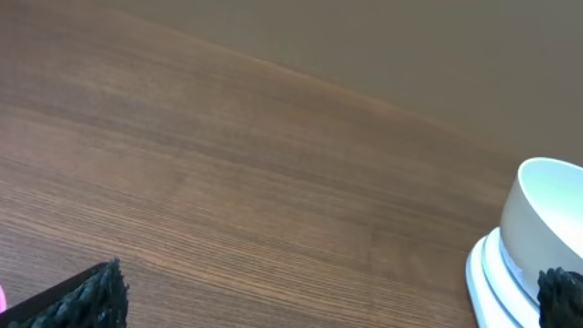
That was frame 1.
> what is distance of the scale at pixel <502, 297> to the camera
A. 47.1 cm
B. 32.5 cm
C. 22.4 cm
B. 32.5 cm
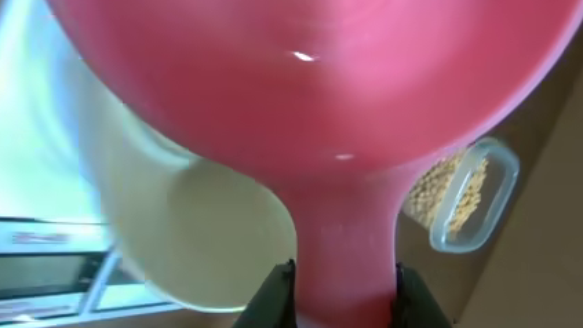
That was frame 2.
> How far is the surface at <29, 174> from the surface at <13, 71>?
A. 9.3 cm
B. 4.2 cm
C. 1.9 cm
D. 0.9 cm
B. 4.2 cm
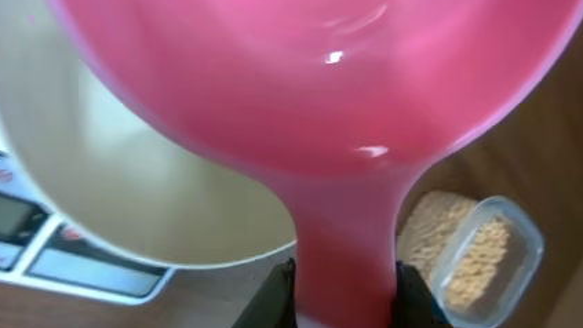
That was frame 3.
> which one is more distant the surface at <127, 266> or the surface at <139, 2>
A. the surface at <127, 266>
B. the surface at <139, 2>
A. the surface at <127, 266>
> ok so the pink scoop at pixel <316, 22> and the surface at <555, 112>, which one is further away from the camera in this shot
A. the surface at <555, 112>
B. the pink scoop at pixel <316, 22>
A. the surface at <555, 112>
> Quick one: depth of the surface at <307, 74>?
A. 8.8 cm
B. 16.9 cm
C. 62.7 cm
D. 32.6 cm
A. 8.8 cm
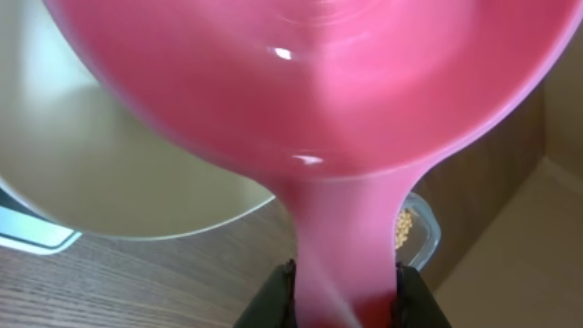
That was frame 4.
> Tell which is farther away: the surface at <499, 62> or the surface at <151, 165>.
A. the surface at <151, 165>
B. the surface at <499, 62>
A. the surface at <151, 165>
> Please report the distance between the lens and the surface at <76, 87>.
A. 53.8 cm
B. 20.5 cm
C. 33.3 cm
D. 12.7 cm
B. 20.5 cm
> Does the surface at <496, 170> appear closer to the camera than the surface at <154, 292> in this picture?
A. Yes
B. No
B. No
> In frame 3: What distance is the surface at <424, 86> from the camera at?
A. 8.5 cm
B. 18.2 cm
A. 8.5 cm
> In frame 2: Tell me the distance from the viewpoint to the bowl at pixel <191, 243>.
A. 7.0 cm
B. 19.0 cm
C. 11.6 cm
B. 19.0 cm
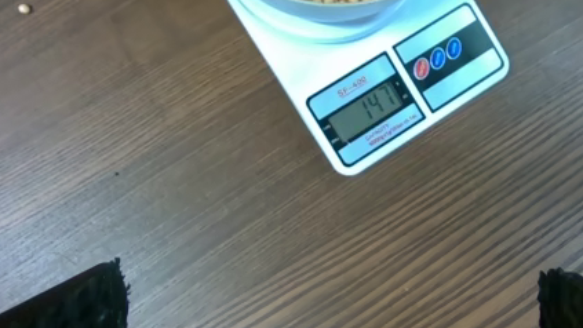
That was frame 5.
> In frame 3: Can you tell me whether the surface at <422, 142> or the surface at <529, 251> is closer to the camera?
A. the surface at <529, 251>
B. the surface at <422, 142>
B. the surface at <422, 142>
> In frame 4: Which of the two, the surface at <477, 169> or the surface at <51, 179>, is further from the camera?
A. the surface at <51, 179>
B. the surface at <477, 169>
B. the surface at <477, 169>
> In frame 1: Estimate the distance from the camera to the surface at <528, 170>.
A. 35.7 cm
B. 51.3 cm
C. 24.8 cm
A. 35.7 cm
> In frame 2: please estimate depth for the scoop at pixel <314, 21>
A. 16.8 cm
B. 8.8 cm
B. 8.8 cm
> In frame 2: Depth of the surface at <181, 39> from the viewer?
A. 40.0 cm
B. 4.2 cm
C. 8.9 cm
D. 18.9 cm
C. 8.9 cm
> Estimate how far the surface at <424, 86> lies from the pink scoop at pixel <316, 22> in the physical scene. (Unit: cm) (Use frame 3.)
2.5 cm
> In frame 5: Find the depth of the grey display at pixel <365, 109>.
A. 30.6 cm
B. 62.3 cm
A. 30.6 cm
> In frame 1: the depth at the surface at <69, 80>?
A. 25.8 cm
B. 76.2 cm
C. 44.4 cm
C. 44.4 cm
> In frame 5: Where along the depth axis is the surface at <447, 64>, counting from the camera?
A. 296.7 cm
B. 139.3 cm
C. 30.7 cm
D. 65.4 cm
C. 30.7 cm
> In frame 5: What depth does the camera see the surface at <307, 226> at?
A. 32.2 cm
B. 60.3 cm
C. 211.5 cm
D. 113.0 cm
A. 32.2 cm
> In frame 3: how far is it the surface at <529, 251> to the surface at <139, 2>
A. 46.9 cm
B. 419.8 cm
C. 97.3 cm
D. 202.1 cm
A. 46.9 cm
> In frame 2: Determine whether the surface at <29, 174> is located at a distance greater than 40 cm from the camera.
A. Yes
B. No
B. No
